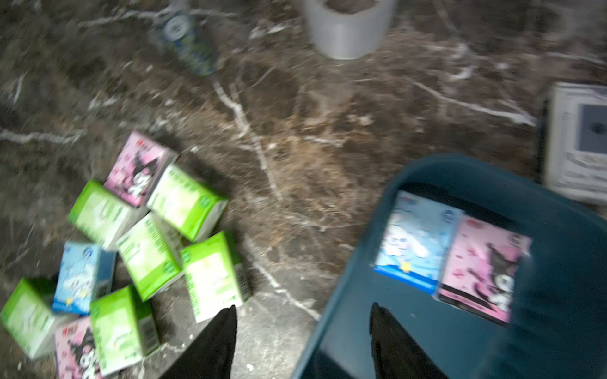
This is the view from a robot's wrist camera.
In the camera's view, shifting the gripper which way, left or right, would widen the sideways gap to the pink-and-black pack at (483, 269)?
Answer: left
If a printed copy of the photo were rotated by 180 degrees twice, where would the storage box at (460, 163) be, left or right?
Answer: right
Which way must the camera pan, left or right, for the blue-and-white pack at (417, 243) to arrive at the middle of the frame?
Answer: right
